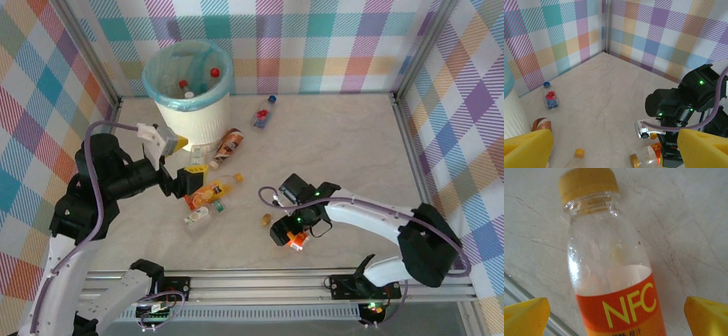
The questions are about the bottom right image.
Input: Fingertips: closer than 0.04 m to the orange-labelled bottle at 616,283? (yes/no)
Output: Yes.
